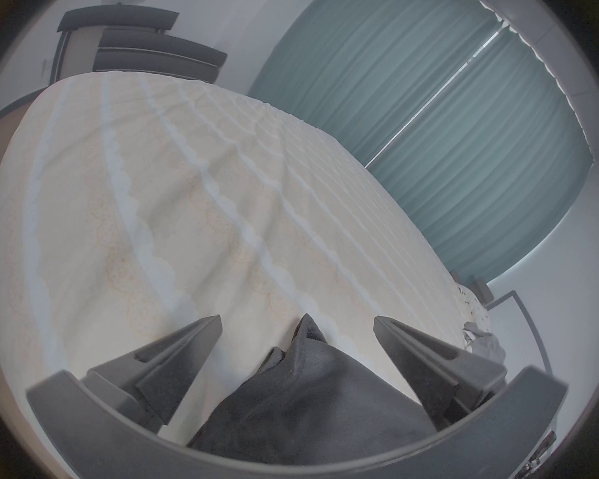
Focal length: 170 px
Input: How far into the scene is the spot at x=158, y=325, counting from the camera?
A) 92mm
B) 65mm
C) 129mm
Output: B)
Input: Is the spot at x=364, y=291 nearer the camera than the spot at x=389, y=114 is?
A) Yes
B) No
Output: A)
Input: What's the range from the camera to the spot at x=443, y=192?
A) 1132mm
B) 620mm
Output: A)
